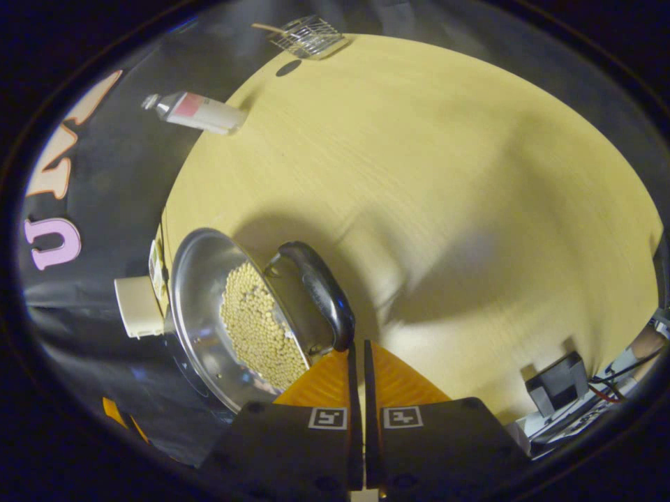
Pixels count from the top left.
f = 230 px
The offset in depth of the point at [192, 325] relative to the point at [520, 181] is 0.146 m.
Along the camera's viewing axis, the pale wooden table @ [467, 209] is 0.143 m out.
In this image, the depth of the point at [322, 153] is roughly 0.212 m.
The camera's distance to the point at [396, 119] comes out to 0.169 m.
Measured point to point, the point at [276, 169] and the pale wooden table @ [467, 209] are 0.212 m apart.
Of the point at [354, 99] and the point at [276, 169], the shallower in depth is the point at [354, 99].
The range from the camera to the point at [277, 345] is 0.231 m.
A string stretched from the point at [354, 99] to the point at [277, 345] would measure 0.325 m.
